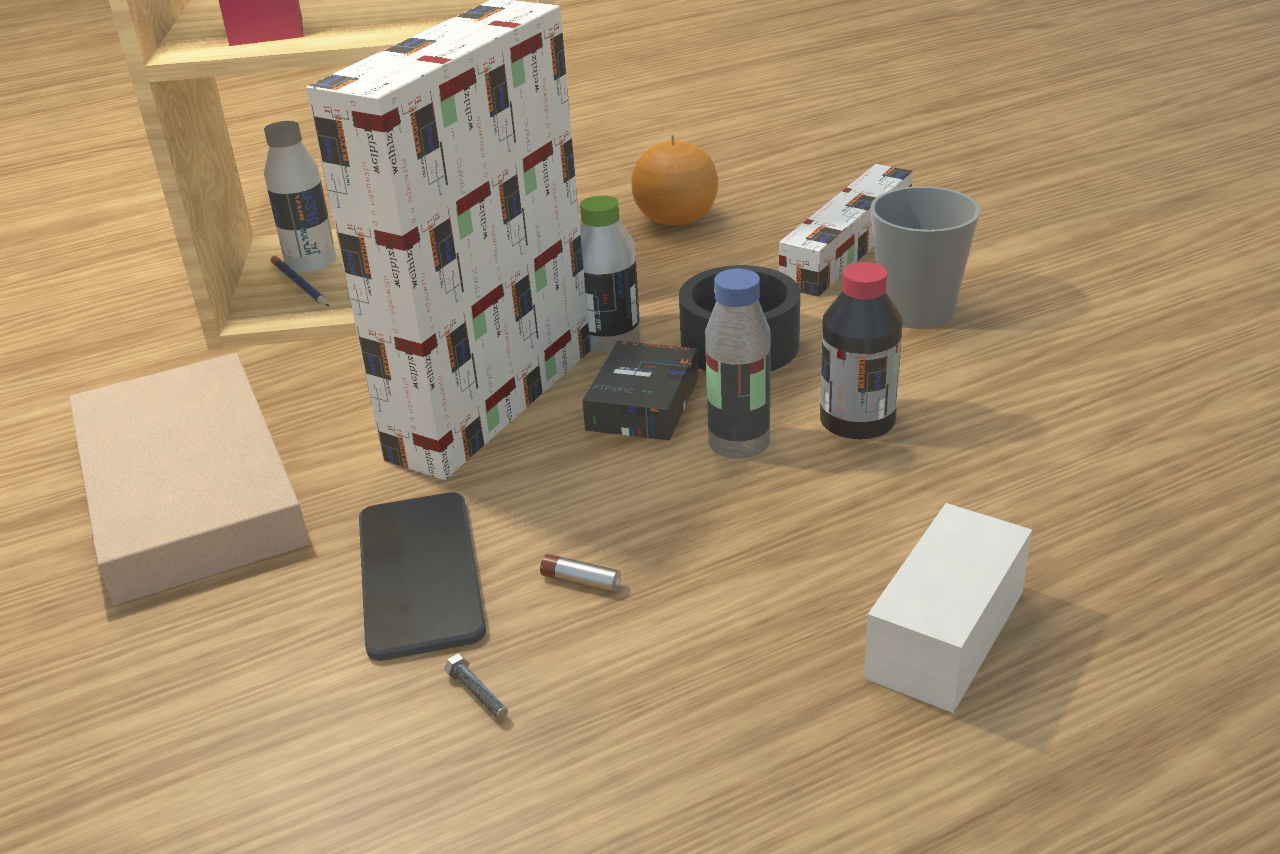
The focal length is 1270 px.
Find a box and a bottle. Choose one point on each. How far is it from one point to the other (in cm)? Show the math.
Box: pixel (457, 226), depth ≈ 83.6 cm
Bottle: pixel (738, 367), depth ≈ 85.6 cm
Gap across the image ≈ 20.8 cm
Depth gap = 85.6 - 83.6 = 2.0 cm
Straight-line distance = √(gap across the image² + depth gap²) = √(20.8² + 2.0²) = 20.9 cm
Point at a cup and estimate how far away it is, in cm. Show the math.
Location: (924, 253)
Edge pixels: (925, 186), (925, 328)
Size in pixels = 328 - 186 = 142 px
True size ≈ 11.8 cm
Distance from the camera = focal length · true size / size in pixels = 1270 · 11.8 / 142 = 105.5 cm
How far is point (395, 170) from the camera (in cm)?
76.9
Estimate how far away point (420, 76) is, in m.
0.769
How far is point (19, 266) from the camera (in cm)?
122.7
